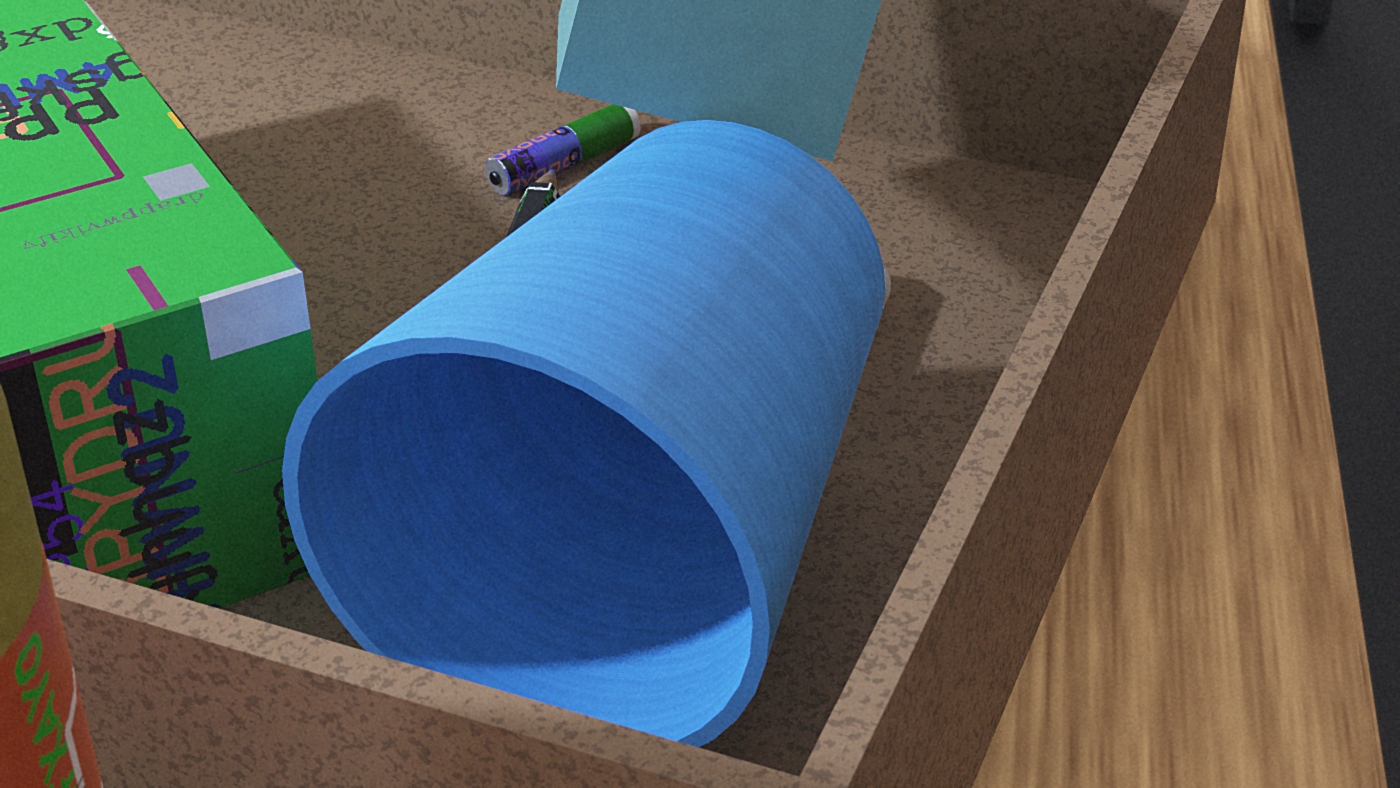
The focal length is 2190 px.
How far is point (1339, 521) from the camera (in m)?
0.455
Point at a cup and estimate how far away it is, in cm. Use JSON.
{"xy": [560, 490], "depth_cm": 43.6}
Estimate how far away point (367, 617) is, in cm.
40.0
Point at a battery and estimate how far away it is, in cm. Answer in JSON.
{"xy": [562, 148], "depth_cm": 55.9}
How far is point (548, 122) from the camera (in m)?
0.587
